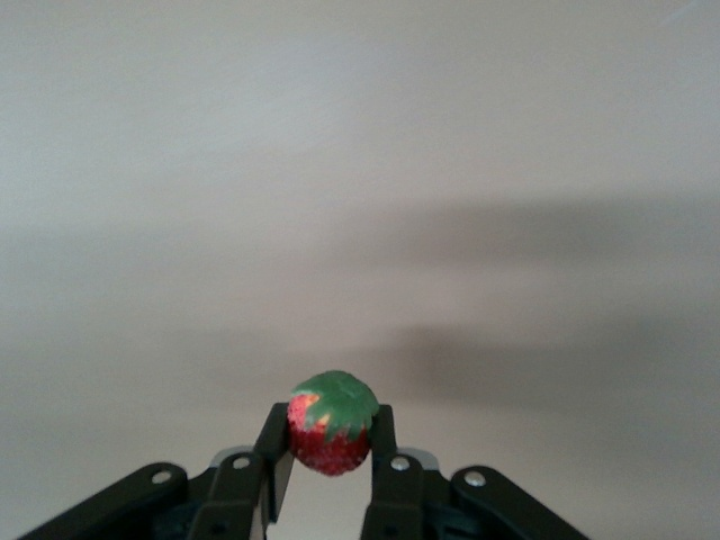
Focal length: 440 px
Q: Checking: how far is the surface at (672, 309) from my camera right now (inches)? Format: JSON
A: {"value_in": 8.4}
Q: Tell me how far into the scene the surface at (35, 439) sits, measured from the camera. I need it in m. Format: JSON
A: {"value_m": 0.292}
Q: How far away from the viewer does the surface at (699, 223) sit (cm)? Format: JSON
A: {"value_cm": 20.2}
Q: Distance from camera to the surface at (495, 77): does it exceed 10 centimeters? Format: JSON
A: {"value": true}
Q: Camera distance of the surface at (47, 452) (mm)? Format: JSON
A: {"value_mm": 293}
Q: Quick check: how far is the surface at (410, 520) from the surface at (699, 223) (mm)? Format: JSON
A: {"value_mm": 200}
